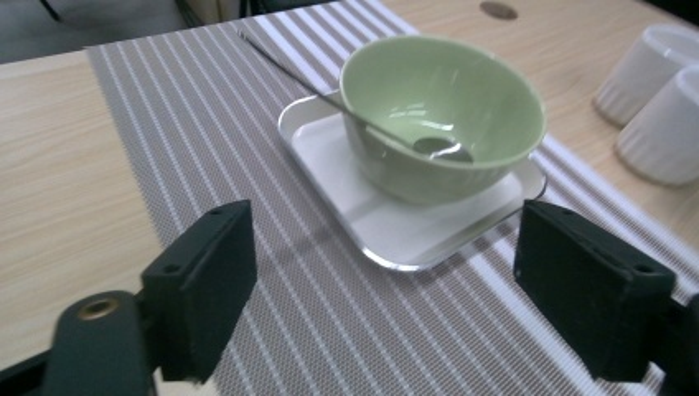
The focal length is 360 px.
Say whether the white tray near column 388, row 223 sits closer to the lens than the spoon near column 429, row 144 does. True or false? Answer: True.
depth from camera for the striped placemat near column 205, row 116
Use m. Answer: 0.269
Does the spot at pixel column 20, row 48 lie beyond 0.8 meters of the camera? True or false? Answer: True.
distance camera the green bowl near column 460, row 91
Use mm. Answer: 257
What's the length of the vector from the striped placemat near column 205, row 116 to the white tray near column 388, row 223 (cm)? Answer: 16.0
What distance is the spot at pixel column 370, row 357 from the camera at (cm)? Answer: 18.0
